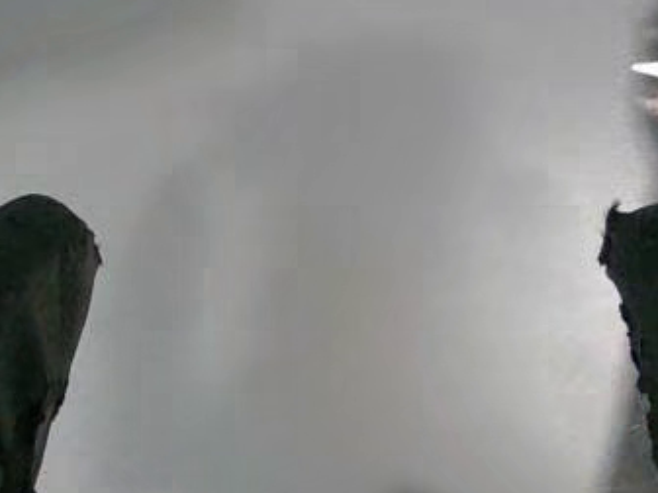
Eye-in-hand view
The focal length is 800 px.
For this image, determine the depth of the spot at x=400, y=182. Approx. 188 millimeters.
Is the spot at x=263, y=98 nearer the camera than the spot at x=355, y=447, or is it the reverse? The spot at x=355, y=447.
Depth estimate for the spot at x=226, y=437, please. Approx. 163 millimeters.
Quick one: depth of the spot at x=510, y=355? Approx. 168 millimeters.
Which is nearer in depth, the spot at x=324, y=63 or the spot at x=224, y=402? The spot at x=224, y=402.
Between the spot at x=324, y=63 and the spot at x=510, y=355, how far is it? Approx. 86 millimeters.
